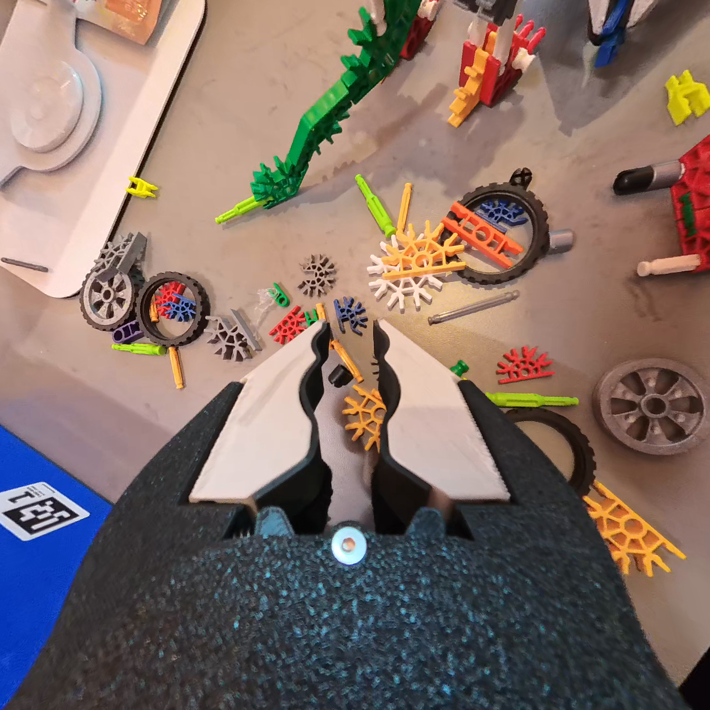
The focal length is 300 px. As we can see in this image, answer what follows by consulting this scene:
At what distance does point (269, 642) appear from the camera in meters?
0.041

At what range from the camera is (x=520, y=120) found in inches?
5.60

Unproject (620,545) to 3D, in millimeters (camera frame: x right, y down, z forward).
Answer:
(107, 76, 120)

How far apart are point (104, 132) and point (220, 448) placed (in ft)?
0.817

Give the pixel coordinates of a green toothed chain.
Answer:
[326,111]

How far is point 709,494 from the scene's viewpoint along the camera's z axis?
0.119 m

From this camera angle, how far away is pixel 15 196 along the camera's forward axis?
0.699 feet

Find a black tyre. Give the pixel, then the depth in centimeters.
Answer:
(538, 230), 13.1 centimeters

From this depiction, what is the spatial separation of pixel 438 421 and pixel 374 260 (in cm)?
9.7

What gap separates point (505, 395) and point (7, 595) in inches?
8.63

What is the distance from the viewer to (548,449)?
0.435 feet

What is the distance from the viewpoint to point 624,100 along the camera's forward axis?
13.2 centimetres

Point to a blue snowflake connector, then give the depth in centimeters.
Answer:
(349,315), 15.5 centimeters

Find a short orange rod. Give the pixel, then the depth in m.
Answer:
[345, 359], 0.153 m

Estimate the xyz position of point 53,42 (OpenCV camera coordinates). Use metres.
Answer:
(-0.209, -0.217, 0.207)

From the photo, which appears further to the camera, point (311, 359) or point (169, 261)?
point (169, 261)

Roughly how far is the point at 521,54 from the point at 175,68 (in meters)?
0.199

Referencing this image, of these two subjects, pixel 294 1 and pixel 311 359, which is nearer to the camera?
pixel 311 359

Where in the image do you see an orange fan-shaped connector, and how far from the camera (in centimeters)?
(365, 416), 15.1 centimeters

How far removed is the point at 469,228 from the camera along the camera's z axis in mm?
144

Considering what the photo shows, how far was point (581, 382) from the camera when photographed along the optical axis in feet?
0.431

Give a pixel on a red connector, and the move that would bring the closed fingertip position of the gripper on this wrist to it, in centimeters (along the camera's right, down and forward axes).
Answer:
(288, 324), offset (-3.7, -0.1, 1.2)
